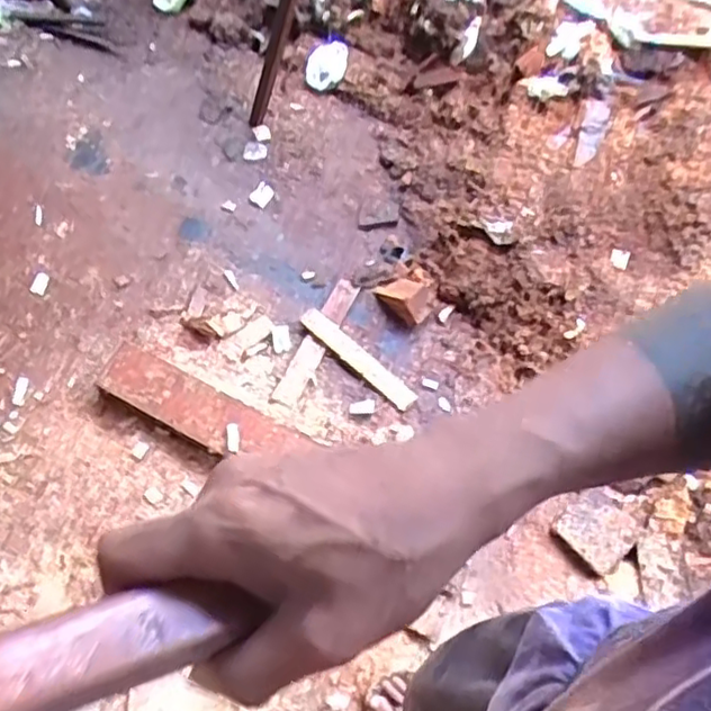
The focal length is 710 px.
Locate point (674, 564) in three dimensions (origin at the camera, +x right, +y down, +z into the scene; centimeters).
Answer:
(58.2, 38.1, 130.2)

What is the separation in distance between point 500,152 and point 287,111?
0.59 m

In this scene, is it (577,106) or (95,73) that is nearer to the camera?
(577,106)

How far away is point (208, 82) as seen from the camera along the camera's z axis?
1952mm

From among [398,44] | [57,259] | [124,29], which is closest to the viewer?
[57,259]

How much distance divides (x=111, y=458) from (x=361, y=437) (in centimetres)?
48.7

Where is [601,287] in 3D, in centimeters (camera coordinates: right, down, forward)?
(48.8, -13.5, 141.8)

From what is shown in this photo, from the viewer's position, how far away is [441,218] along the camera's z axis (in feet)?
5.19

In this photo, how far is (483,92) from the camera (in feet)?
5.47

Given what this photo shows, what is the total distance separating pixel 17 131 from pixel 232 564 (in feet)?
6.13

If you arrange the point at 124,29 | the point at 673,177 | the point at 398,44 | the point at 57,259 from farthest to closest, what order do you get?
1. the point at 124,29
2. the point at 398,44
3. the point at 57,259
4. the point at 673,177

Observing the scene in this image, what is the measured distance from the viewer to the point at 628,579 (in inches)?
51.41

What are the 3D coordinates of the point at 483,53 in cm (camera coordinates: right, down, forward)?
(30.2, -71.3, 168.5)

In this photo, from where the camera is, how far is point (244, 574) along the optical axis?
0.23 metres

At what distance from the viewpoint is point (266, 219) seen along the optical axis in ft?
5.56

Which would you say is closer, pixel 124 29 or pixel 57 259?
pixel 57 259

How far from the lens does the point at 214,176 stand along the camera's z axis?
1760 mm

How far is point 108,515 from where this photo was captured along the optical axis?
132.6cm

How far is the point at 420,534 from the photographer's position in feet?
0.80

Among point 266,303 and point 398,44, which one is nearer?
point 266,303

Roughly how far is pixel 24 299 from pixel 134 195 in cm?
35.5

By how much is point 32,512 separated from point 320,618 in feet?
4.14

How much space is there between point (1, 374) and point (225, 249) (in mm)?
538
